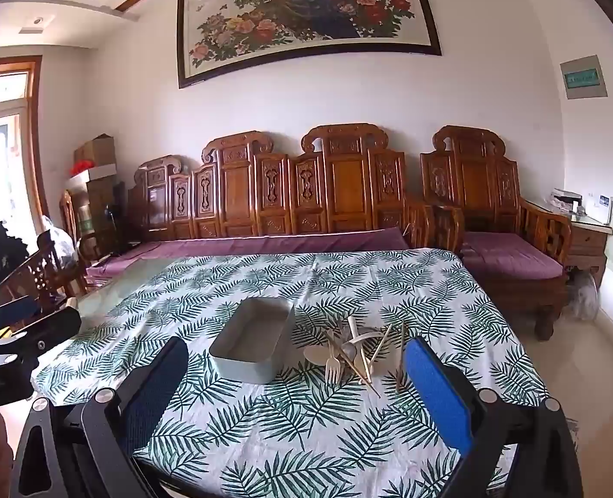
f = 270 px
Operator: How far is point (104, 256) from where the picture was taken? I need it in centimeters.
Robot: 151.5
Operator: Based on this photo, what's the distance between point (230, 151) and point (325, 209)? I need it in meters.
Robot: 0.734
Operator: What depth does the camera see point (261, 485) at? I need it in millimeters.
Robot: 229
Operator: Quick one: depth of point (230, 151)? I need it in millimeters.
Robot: 1619
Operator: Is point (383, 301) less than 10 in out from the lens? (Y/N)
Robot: N.
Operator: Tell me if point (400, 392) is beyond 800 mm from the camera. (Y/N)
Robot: N.
